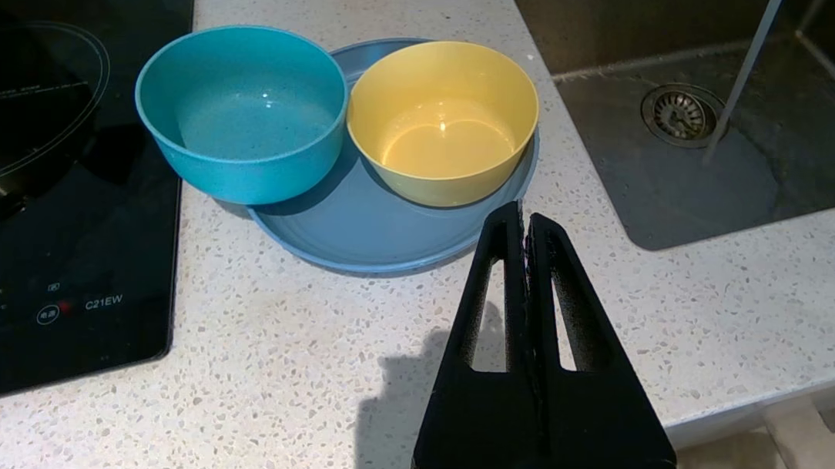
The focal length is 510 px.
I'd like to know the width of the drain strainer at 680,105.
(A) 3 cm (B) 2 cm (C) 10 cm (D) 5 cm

C

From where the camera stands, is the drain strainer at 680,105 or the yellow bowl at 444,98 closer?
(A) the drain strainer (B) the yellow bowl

B

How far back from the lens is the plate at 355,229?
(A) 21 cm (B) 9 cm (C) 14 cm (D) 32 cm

D

